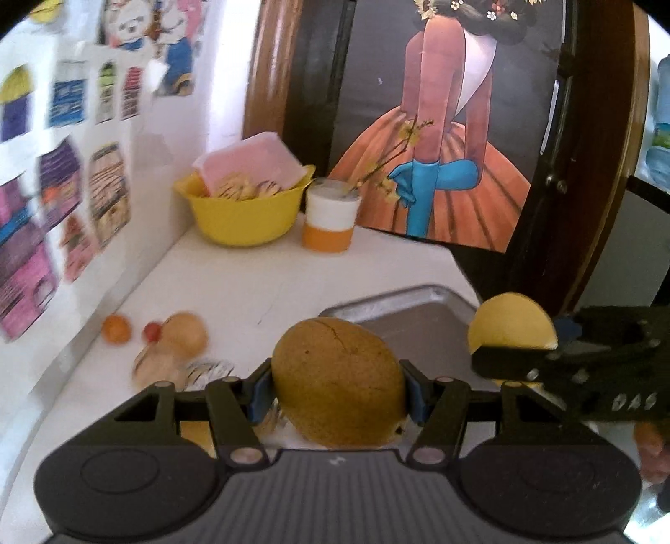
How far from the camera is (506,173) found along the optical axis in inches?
29.78

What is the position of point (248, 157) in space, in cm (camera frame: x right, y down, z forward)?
(-13.8, -20.6, 43.7)

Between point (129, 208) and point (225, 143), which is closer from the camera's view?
point (129, 208)

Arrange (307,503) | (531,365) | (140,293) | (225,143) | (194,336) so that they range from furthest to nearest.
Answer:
(225,143) → (140,293) → (194,336) → (531,365) → (307,503)

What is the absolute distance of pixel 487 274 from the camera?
0.948 m

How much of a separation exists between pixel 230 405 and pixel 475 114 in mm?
867

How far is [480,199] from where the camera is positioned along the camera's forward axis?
805 mm

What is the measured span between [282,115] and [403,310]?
1.345ft

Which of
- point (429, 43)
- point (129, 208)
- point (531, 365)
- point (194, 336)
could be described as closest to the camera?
point (531, 365)

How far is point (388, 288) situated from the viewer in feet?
1.437

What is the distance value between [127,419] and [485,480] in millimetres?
90

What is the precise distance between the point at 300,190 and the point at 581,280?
0.798m

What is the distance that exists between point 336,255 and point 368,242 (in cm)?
9.2

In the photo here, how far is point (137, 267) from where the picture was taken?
343 millimetres

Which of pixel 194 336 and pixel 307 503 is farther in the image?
pixel 194 336

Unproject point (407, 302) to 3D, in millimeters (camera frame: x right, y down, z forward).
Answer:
(90, 16, 395)

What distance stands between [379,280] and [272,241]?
18.5cm

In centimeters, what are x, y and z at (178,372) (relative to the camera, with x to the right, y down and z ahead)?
(-12.9, 6.7, 22.2)

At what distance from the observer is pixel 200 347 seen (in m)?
0.268

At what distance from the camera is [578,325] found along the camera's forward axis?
161 millimetres

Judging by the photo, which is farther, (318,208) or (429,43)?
(429,43)

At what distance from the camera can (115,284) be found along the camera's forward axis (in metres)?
0.294

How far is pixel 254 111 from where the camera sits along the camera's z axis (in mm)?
486
